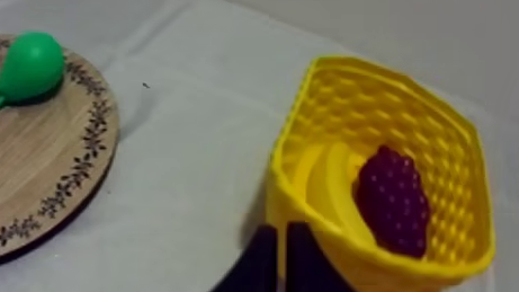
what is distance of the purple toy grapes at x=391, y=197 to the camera 39.2 cm
